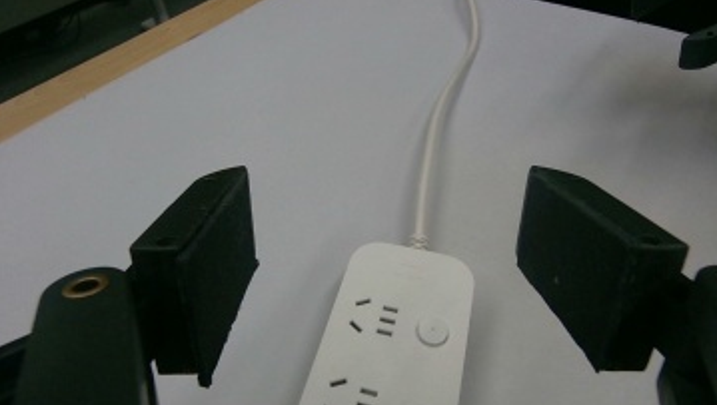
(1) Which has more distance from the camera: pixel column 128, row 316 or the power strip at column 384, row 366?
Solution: The power strip at column 384, row 366.
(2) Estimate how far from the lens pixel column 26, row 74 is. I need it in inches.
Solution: 62.3in.
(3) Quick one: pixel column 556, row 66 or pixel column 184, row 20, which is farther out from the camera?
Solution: Pixel column 184, row 20.
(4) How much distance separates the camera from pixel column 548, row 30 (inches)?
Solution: 17.7in.
